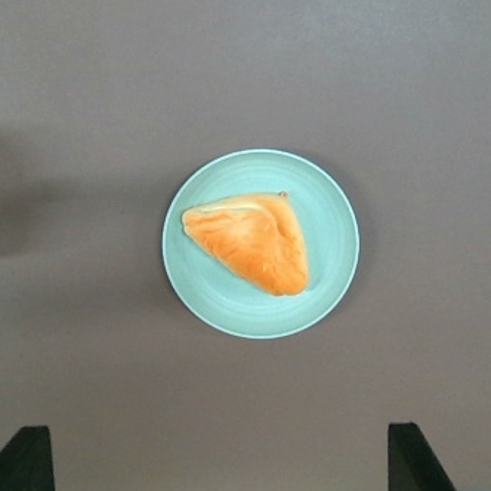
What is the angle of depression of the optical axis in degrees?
75

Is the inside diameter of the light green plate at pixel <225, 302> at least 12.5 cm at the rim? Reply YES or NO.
YES

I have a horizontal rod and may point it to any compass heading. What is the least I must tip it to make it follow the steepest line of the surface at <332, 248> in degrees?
10

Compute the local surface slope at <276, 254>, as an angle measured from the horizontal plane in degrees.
25

